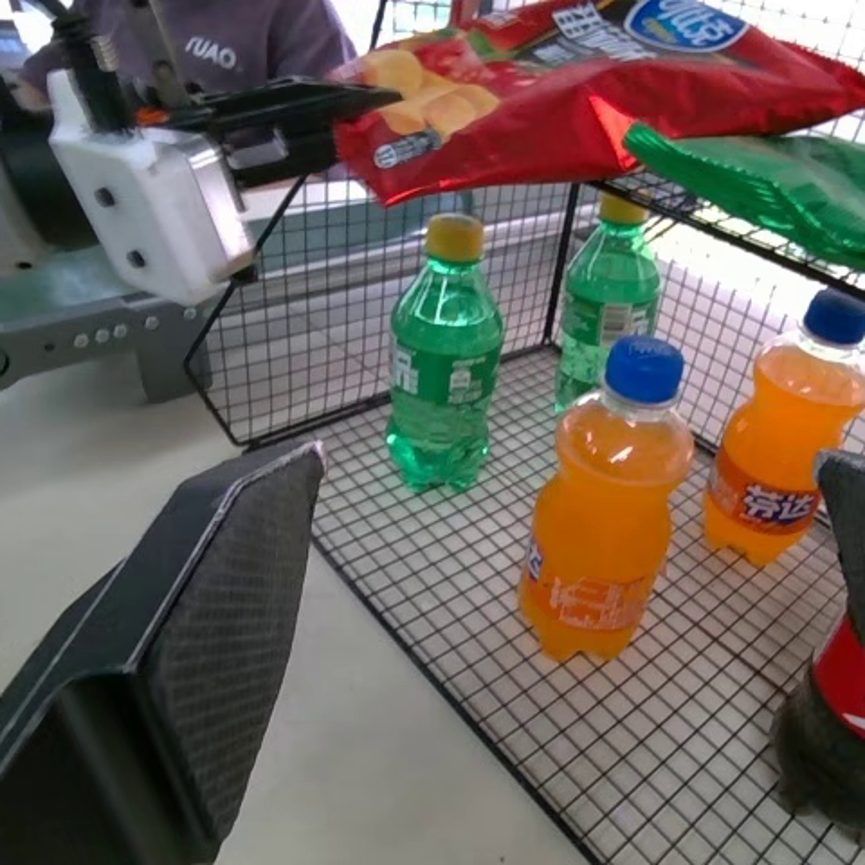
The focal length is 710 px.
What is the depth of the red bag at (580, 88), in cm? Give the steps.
Real size ~ 18.3 cm
Edge pixels: (368, 113), (830, 59)
Apparent size = sqrt((830 - 368)**2 + (113 - 59)**2) = 465 px
Distance = focal length * real size / apparent size = 710 * 18.3 / 465 = 27.9 cm
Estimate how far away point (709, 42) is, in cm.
28.8
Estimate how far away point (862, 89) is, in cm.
27.5
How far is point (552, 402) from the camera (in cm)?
51.0
